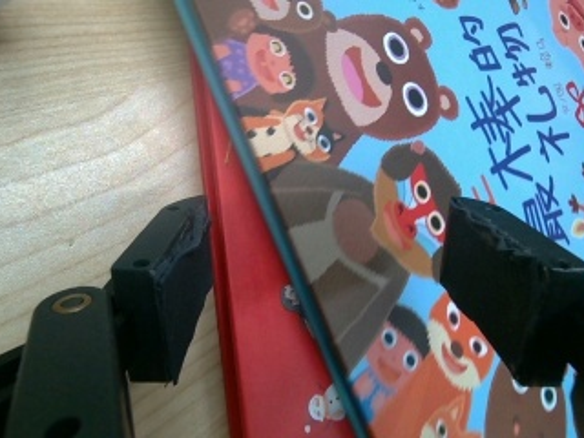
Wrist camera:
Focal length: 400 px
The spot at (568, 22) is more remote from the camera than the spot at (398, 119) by 74 mm.
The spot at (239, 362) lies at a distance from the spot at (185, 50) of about 91 mm.
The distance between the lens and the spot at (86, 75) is 104 mm.
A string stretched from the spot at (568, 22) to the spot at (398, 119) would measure 146 mm.
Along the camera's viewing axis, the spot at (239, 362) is 99 mm out.
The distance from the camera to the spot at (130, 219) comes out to 103 mm.
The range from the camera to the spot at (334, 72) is 117 mm.
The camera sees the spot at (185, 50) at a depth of 119 mm.
